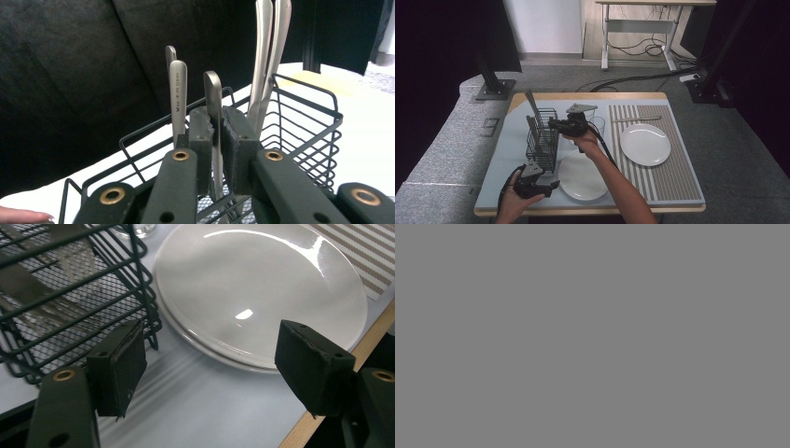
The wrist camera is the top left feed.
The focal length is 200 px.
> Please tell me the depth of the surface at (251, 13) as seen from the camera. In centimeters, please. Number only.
113.7
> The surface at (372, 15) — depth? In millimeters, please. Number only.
957
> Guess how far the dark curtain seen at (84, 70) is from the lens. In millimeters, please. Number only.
895
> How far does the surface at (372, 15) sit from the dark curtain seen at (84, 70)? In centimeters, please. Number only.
136.3
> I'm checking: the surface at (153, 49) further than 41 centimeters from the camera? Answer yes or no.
Yes.
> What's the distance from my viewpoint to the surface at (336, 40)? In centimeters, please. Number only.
113.8
